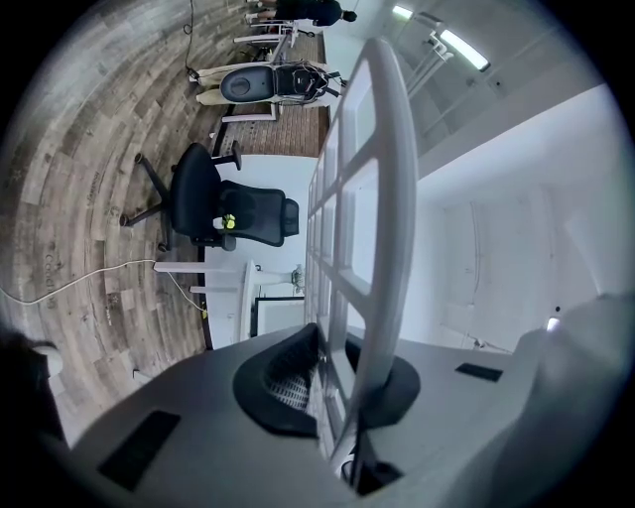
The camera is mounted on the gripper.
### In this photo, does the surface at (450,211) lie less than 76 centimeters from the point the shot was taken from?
no

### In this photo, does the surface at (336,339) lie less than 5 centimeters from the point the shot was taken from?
no

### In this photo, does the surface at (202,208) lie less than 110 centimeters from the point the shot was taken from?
yes

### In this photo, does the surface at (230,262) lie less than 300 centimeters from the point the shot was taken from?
yes

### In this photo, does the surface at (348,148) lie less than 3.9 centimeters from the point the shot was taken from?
no

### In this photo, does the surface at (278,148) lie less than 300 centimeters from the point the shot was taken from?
yes

